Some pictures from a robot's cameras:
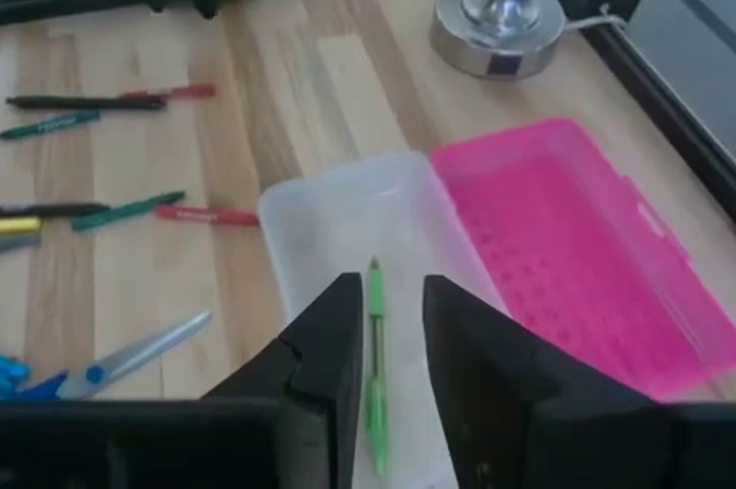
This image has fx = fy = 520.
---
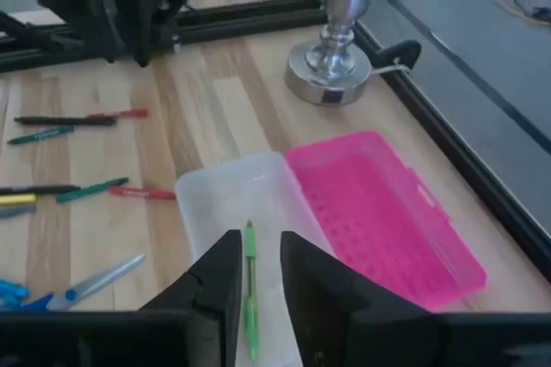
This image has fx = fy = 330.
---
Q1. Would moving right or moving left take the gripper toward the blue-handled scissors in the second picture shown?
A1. left

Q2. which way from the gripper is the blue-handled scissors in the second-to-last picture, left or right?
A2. left

